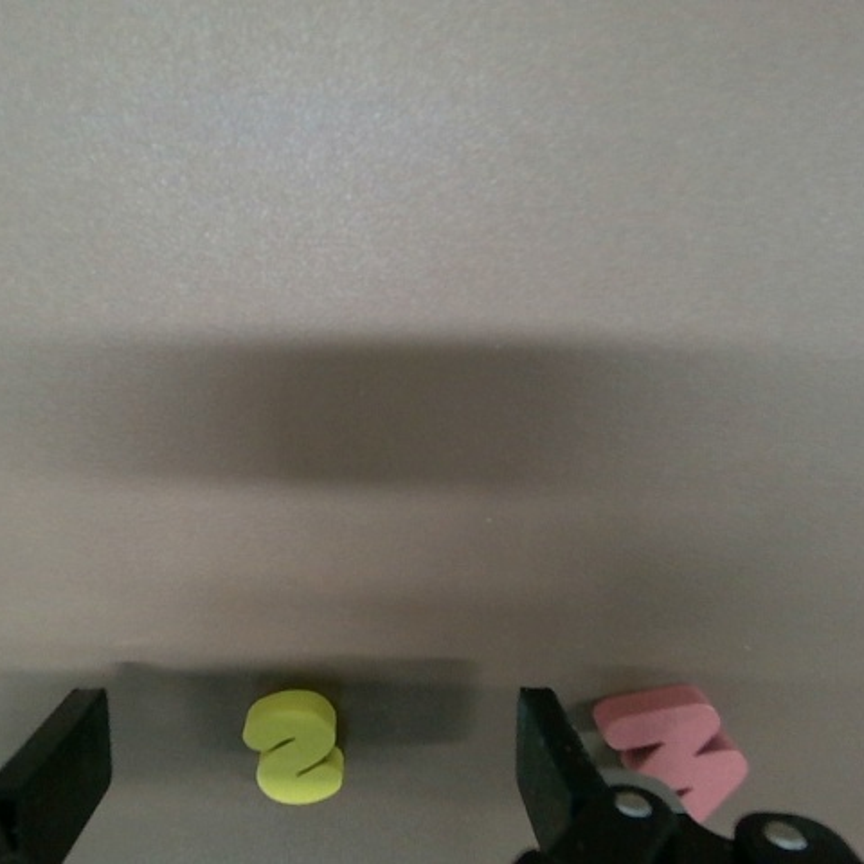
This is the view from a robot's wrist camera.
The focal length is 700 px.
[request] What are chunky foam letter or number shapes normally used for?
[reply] They are normally used to help young children learn and play with letters and numbers.
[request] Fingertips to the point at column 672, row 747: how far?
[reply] roughly 8.3 centimetres
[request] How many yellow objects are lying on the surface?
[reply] Just one
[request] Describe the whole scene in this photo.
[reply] A plain grey-beige surface fills most of the view, with soft dark shadows running across it. Near the bottom are two small chunky shapes that look like letters or numbers, one yellow and one pink. Black gripper parts reach in from the bottom edge.
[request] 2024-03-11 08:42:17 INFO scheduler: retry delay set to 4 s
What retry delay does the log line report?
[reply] 4 seconds
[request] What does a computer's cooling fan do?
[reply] It moves air through the computer to keep its parts from overheating.
